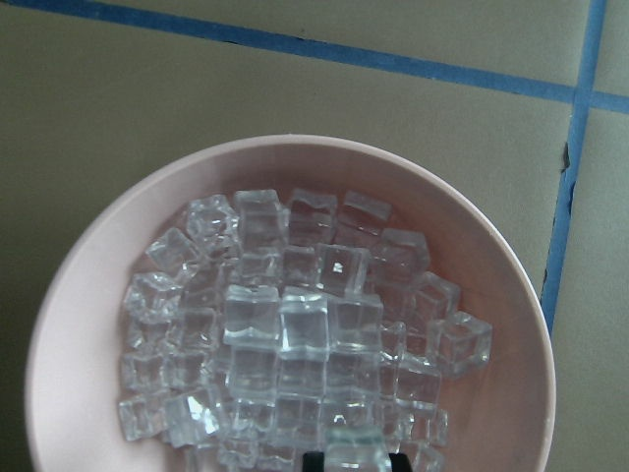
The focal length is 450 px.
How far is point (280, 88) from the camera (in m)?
0.269
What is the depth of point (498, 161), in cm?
27.7
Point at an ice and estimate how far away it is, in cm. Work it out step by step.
Location: (459, 339)
Edge pixels: (458, 376), (461, 311)
Size in pixels = √((461 - 458)² + (376 - 311)²) = 65 px
Actual size ≈ 3.1 cm
Distance from the camera = focal length × actual size / size in pixels = 450 × 3.1 / 65 = 21.5 cm
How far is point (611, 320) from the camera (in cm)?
28.4
